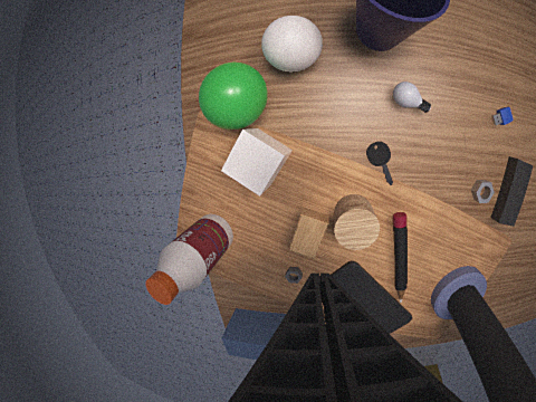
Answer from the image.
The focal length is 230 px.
Question: does the bottle fall within 0.08 m of gripper tips
Answer: no

Question: Compared with the jaws, is the cylinder on the left or the right?
Answer: Hmm, right.

Question: Euclidean distance, fingertips → the nut seen at (292, 277)?
Answer: 0.154 m.

Question: For alignment with the ball seen at (232, 95), what lateral step should the arm take?
Answer: Just about 0.069 m left.

